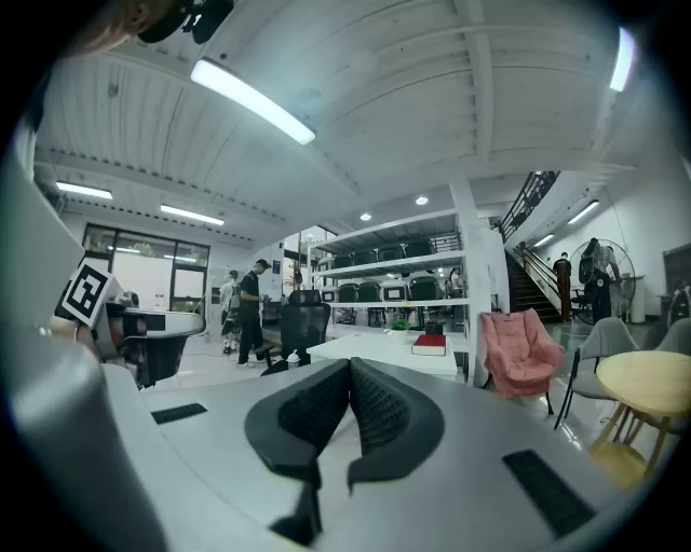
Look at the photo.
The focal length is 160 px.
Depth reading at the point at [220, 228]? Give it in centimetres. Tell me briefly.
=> Somewhere near 359 cm.
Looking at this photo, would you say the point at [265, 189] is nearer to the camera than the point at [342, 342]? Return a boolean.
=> False
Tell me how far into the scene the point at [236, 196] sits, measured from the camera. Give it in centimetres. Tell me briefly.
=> About 251 cm.
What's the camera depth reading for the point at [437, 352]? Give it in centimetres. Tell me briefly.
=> Around 73 cm.
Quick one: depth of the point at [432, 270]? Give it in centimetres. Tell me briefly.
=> 203 cm from the camera.
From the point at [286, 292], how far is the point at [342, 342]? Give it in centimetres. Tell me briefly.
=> About 498 cm, straight-line.
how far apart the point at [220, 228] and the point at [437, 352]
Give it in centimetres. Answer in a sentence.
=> The distance is about 508 cm.
